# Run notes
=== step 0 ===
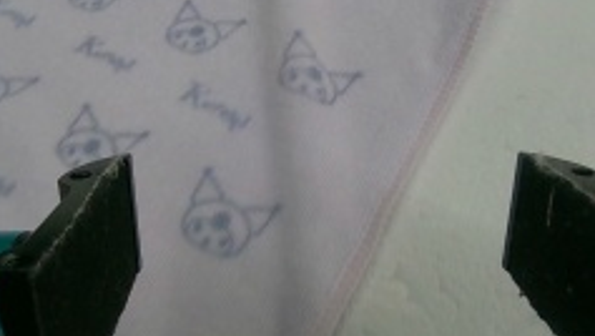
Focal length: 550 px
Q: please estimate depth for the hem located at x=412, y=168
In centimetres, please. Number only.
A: 16.9
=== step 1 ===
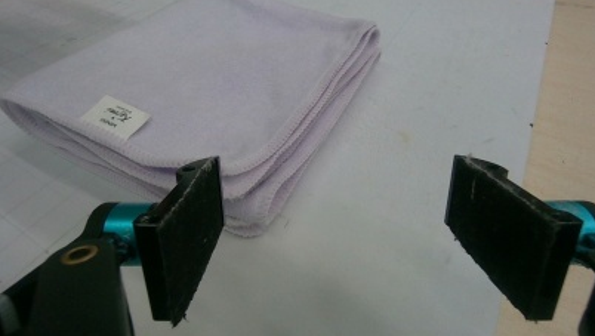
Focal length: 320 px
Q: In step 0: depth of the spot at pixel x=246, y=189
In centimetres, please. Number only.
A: 16.8
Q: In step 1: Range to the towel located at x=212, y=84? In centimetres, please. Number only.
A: 19.9
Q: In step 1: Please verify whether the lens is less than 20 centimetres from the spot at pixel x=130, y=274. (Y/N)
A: Y
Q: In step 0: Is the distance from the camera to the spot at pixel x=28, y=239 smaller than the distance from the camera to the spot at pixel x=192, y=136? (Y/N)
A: Y
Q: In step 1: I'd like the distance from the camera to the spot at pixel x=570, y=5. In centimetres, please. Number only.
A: 33.6
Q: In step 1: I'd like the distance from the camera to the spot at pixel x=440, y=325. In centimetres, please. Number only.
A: 13.5
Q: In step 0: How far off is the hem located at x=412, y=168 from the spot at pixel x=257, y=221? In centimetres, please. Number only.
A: 5.0
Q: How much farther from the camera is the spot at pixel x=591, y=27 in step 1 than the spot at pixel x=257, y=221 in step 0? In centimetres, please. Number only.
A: 14.6
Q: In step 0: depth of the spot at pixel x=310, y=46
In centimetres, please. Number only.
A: 20.0
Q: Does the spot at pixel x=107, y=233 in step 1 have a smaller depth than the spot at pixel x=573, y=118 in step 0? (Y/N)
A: Y
